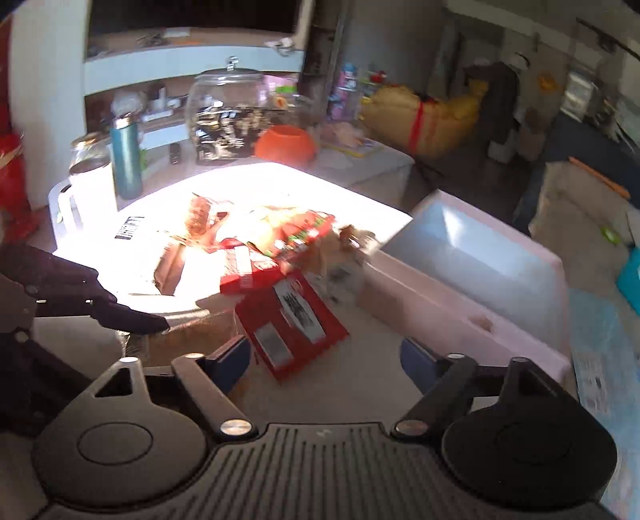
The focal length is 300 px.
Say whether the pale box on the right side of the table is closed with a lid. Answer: No, it is open.
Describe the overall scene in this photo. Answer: A robot's dark gripper reaches toward a cluttered table in an indoor room. Packaged items lie in a bright patch of light beside an open, pale box, with a teal bottle and a glass jar behind them. Shelves and more belongings fill the background.
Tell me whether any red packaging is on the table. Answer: Yes, there is red packaging.
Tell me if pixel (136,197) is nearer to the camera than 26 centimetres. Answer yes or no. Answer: no
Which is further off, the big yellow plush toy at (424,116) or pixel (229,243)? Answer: big yellow plush toy at (424,116)
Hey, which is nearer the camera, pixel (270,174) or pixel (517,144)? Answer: pixel (270,174)
